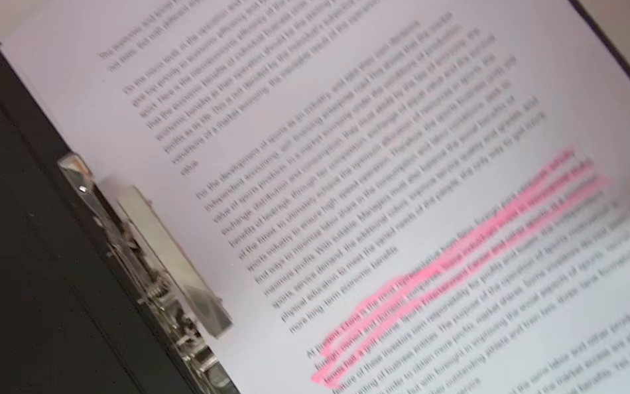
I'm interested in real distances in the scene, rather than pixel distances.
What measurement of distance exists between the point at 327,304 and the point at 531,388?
0.306ft

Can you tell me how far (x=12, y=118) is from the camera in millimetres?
193

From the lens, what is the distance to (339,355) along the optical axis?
0.660 feet

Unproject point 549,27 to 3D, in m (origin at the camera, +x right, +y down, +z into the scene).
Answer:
(0.099, -0.068, 0.234)

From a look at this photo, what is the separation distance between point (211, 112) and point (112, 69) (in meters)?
0.052

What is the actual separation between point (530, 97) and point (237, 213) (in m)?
0.138

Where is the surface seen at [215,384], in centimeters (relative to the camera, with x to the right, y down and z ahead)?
(-4.5, 8.0, 19.0)

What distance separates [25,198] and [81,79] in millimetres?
60

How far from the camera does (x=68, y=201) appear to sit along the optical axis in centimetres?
19.1

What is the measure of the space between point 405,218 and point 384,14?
0.087 metres

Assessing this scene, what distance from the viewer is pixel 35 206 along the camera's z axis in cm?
18.8

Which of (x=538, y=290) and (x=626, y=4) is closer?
(x=538, y=290)

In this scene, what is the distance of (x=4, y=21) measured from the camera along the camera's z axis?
19.8cm

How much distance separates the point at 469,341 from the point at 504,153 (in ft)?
0.261

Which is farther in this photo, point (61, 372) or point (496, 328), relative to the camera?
point (496, 328)

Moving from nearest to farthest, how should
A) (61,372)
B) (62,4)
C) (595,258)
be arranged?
(61,372) → (62,4) → (595,258)

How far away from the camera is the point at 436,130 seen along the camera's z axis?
22.1cm

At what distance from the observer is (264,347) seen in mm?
196

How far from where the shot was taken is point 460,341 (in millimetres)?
210

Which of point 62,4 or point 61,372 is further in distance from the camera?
point 62,4

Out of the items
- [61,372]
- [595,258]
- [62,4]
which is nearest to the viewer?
[61,372]

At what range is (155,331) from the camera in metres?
0.191

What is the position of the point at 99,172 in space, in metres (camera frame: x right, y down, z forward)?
(-0.101, -0.011, 0.195)
